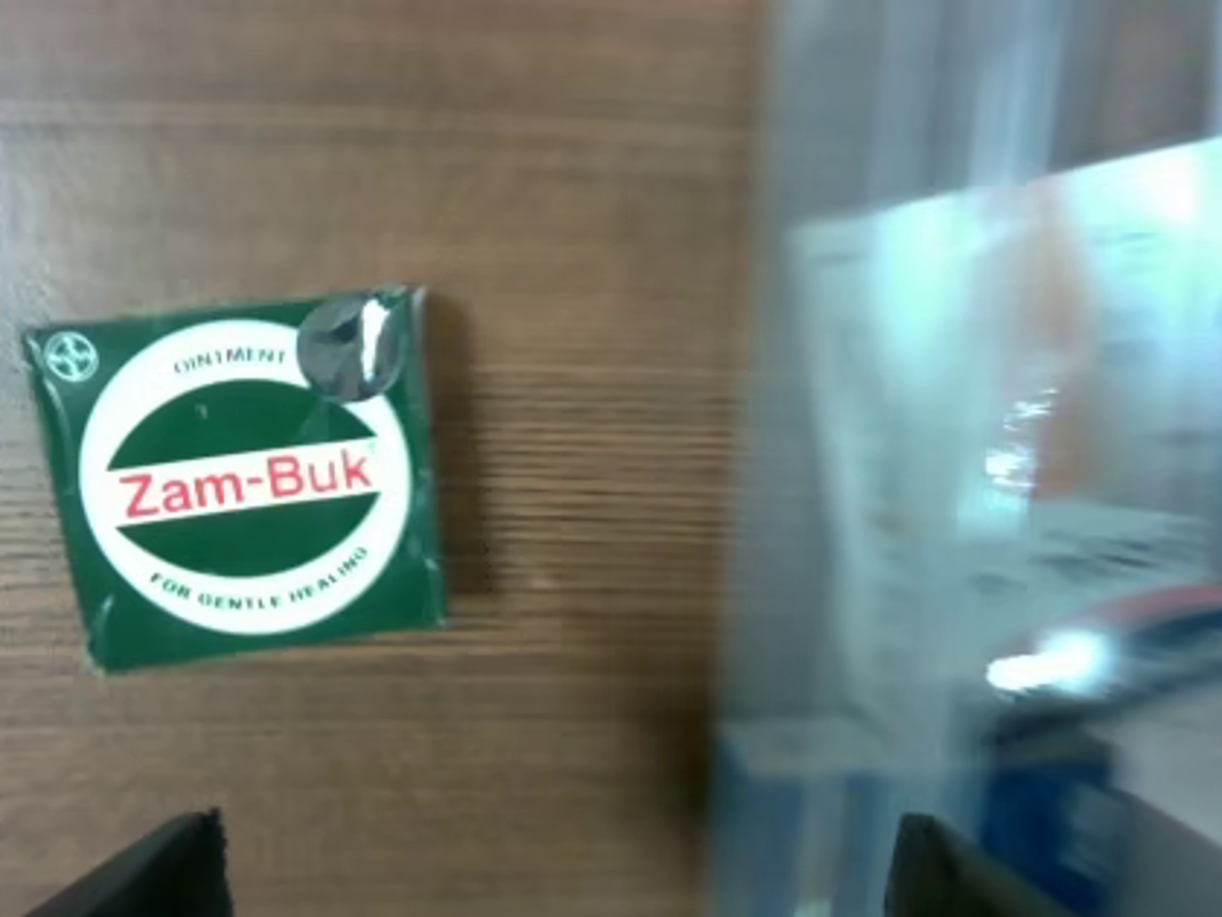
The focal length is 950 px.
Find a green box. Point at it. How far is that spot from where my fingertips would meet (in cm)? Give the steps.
Where the fingertips would meet: pixel (552, 860), depth: about 9.5 cm
Green box: pixel (234, 411), depth: about 16.0 cm
Forward = object depth - fingertip depth = 16.0 - 9.5 = 6.5 cm
Right of the fingertips: about -5.4 cm
Down from the fingertips: about -5.3 cm
Distance = sqrt(forward^2 + right^2 + down^2) = sqrt(6.5^2 + (-5.4)^2 + (-5.3)^2) = 10.0 cm
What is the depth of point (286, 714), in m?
0.20
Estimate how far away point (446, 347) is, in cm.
19.1
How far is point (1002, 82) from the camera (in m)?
0.19
